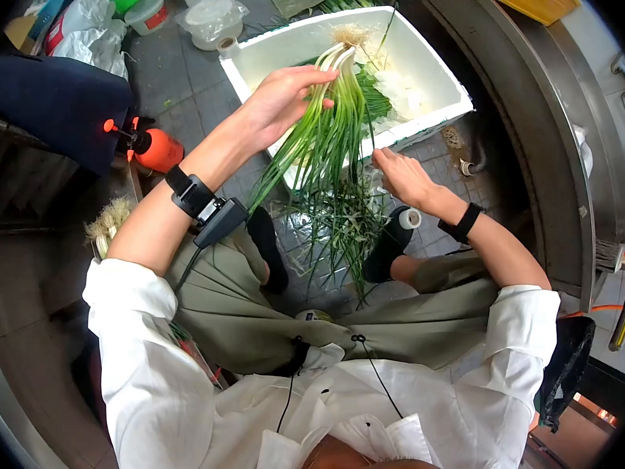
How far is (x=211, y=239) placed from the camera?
10.36 inches

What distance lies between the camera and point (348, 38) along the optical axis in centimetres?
20.2

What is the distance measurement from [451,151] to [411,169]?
66.6cm

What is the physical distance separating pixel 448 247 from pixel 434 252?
0.083 meters

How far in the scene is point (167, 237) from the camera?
0.710 feet

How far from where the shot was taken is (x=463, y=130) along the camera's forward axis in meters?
0.841

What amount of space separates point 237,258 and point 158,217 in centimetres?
20.1

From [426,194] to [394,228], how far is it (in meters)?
0.424

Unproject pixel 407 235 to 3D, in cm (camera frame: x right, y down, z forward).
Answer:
(32.4, 0.3, 77.4)

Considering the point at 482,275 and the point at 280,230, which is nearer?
the point at 482,275

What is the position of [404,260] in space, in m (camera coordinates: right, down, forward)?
(0.248, 0.071, 0.607)

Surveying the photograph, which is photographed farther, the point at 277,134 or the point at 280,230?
the point at 280,230

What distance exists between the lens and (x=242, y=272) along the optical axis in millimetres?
406

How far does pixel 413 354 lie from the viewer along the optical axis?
1.311 ft

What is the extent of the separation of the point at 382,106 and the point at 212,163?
2.195 ft

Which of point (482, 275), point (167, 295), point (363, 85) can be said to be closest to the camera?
point (167, 295)

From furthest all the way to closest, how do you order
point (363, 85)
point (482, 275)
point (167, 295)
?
point (363, 85) → point (482, 275) → point (167, 295)

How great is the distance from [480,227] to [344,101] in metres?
0.269

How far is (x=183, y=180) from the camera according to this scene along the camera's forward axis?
214mm

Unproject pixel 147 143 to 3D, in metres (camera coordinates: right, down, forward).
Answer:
(-0.510, -0.283, 0.571)

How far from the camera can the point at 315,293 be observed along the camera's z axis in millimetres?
817

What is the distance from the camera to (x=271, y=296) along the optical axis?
2.642ft

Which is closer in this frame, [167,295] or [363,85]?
[167,295]
